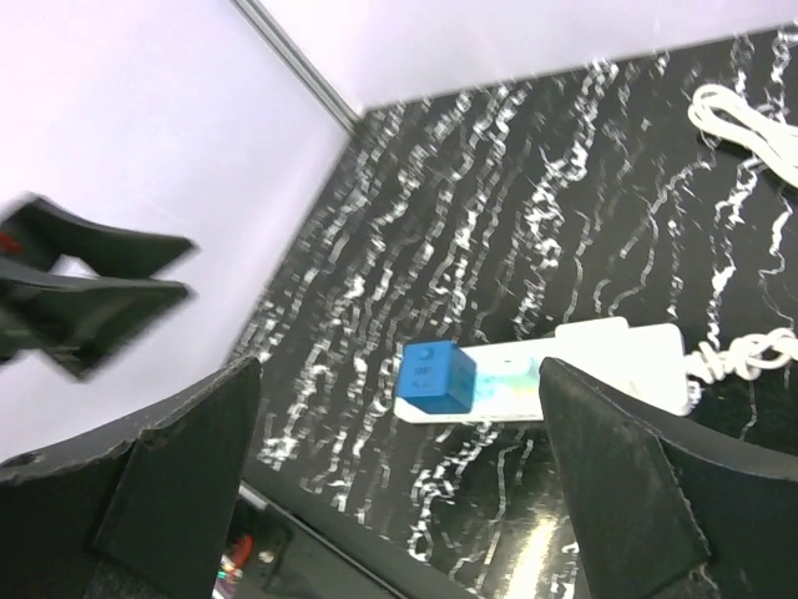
Question: The blue plug: how wide?
(A) 43 millimetres
(B) 81 millimetres
(C) 150 millimetres
Answer: B

Question: Need depth of the white power strip @ (639, 361) from the camera.
(A) 443 millimetres
(B) 238 millimetres
(C) 825 millimetres
(D) 1538 millimetres
Answer: A

Question: How far off is the blue plug from whoever took this picture?
(A) 1392 millimetres
(B) 483 millimetres
(C) 820 millimetres
Answer: B

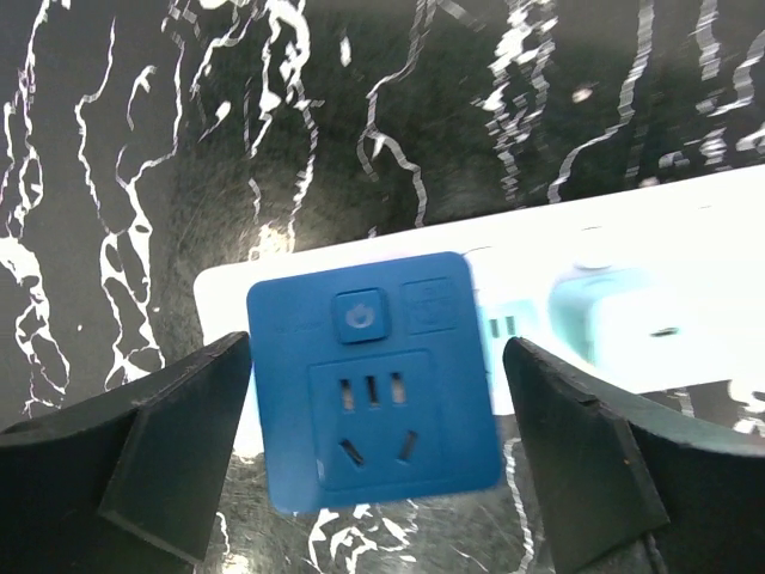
Question: The blue cube plug: how wide?
(A) 34 millimetres
(B) 60 millimetres
Answer: B

Question: Need depth of the blue cube plug from the camera.
(A) 246 millimetres
(B) 499 millimetres
(C) 121 millimetres
(D) 1012 millimetres
Answer: C

